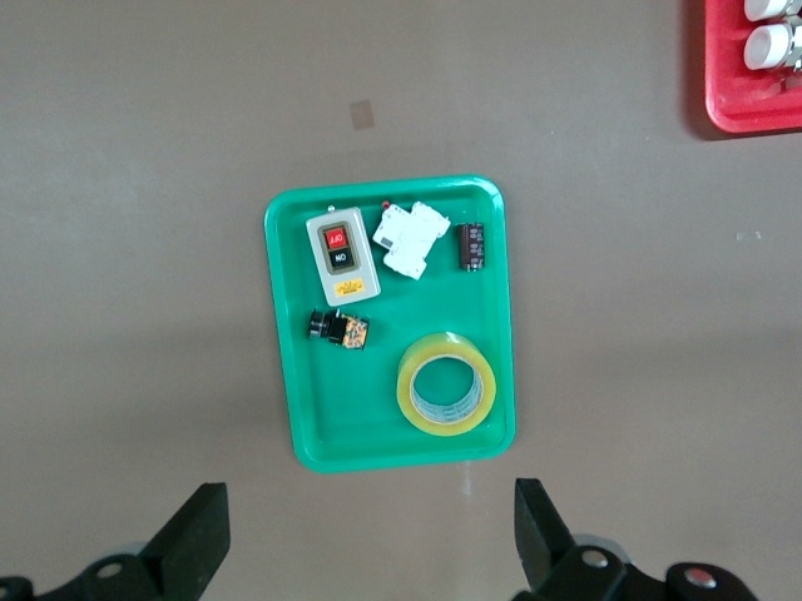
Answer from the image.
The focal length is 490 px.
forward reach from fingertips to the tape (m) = 0.425
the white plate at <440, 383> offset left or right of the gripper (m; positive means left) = no white plate in view
